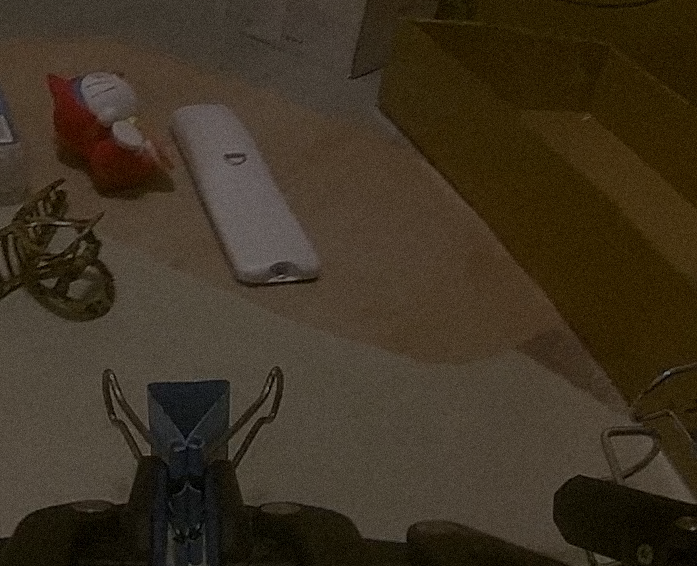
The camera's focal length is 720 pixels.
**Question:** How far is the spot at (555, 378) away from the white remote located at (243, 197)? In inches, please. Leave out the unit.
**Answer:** 6.5

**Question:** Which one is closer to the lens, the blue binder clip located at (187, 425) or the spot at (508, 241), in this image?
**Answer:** blue binder clip located at (187, 425)

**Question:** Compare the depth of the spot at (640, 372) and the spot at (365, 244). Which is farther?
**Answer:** spot at (365, 244)

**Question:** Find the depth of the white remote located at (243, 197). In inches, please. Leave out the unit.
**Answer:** 13.1

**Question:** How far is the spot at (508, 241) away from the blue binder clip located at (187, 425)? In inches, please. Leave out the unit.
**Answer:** 10.4

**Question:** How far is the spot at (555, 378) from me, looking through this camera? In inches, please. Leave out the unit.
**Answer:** 12.2

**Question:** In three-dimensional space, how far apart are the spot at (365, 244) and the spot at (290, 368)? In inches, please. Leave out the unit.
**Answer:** 3.8

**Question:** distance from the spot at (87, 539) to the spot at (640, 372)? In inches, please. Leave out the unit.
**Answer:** 10.6

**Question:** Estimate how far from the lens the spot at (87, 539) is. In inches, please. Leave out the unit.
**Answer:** 3.6

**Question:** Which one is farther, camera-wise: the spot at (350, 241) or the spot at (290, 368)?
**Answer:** spot at (350, 241)

